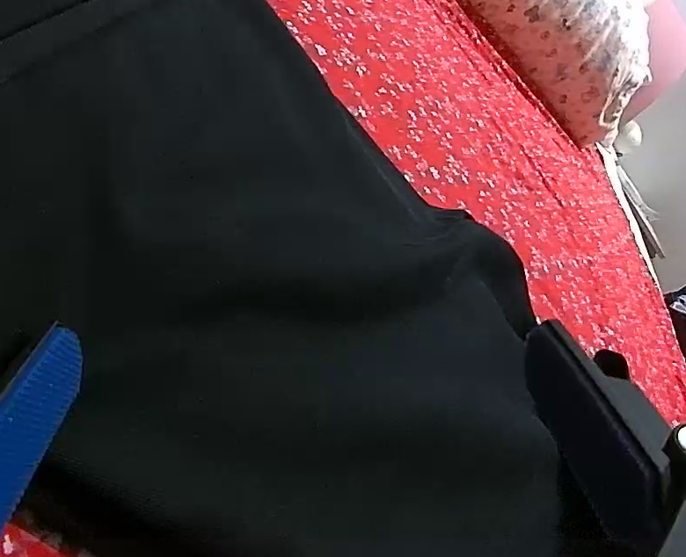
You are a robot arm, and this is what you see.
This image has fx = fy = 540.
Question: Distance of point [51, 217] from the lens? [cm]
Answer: 11.2 centimetres

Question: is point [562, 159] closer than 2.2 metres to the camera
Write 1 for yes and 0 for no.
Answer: 1

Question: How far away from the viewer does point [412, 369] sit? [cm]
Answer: 19.0 centimetres

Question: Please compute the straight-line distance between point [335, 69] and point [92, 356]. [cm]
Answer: 31.7 centimetres

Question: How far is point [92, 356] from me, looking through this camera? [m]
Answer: 0.115 metres

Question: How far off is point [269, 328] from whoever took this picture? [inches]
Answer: 6.1 inches

